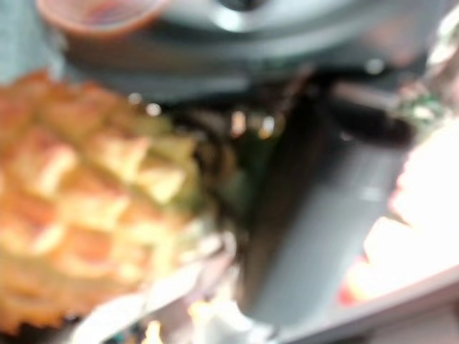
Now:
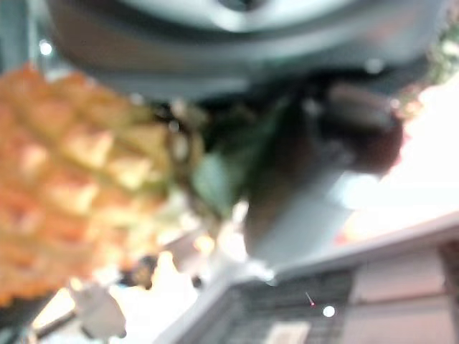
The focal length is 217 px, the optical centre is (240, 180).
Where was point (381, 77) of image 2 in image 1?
on the gripper
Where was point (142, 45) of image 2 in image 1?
on the gripper
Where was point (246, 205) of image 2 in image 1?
[219, 240]
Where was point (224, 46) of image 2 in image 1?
on the gripper
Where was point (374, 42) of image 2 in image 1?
on the gripper
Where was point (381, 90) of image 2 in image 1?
on the gripper
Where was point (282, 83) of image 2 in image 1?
on the gripper
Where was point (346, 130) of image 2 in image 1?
on the gripper
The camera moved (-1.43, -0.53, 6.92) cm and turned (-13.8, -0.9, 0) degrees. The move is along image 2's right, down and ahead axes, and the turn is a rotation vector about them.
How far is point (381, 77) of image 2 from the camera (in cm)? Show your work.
In image 1: it moves with the camera, so can't triangulate
Depth by eye: about 5.4 cm
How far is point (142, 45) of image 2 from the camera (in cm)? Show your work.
In image 1: it moves with the camera, so can't triangulate
Depth by eye: about 5.4 cm
